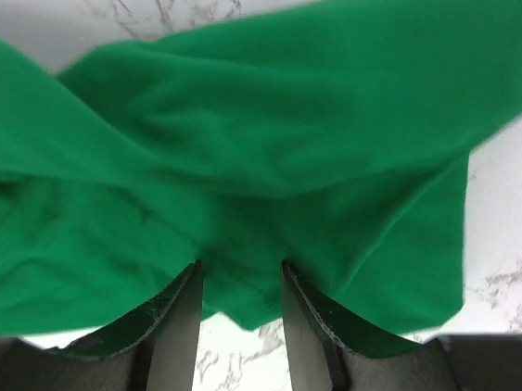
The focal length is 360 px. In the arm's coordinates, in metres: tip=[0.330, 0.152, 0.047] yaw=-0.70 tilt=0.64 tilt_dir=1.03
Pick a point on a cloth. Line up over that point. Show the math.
Cloth: pixel (305, 134)
Going straight down, the gripper lands at: (244, 260)
Offset right in the picture ≈ 0.025 m
Offset up in the picture ≈ 0.055 m
Picture right, in the arm's axes = (cos(yaw), sin(yaw)) = (cos(-0.70), sin(-0.70)) = (0.765, -0.644)
Picture up, in the arm's axes = (-sin(yaw), cos(yaw)) = (0.644, 0.765)
Move = offset right × picture right + offset up × picture up = 0.025 × (0.765, -0.644) + 0.055 × (0.644, 0.765) = (0.055, 0.026) m
Goal = tip + move = (0.330, 0.152) + (0.055, 0.026) = (0.385, 0.178) m
Distance to move = √(0.055² + 0.026²) = 0.061 m
Lined up before the move (within 0.02 m)? 0.061 ≥ 0.02, so no
